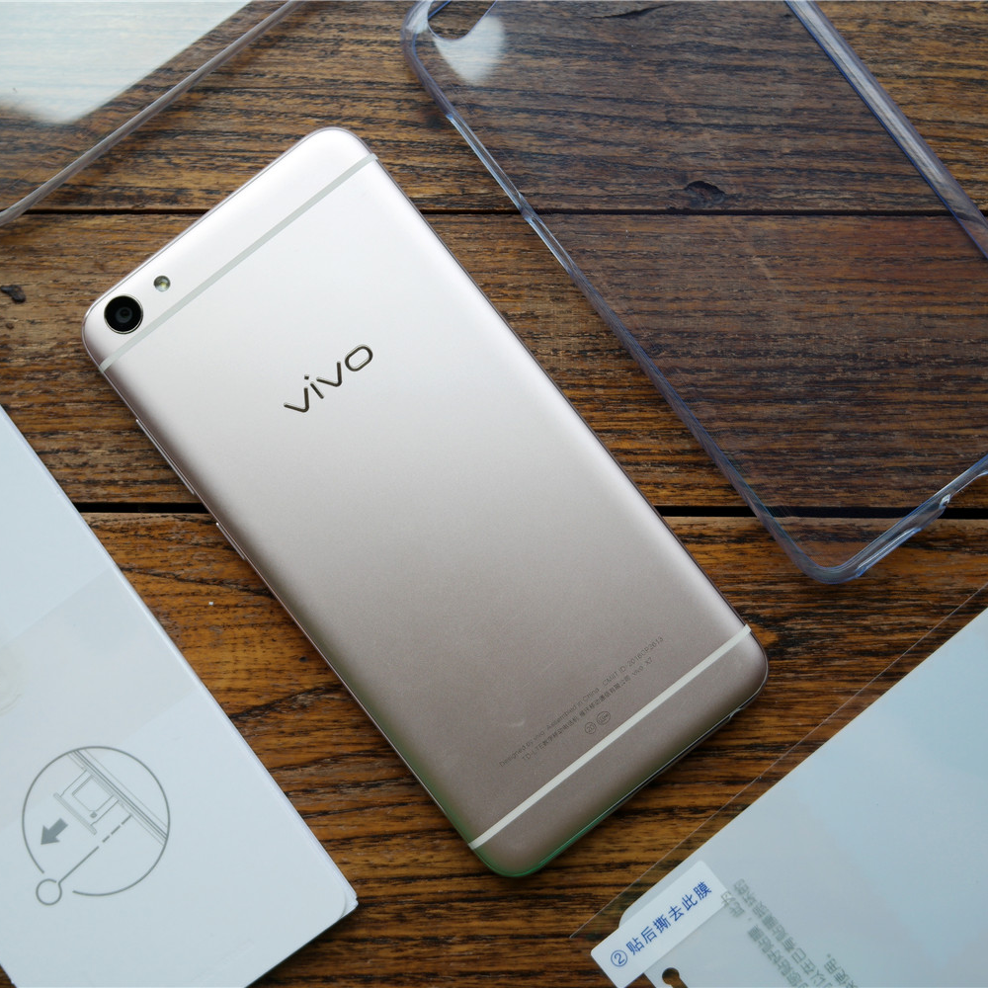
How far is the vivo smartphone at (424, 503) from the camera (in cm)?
30.2
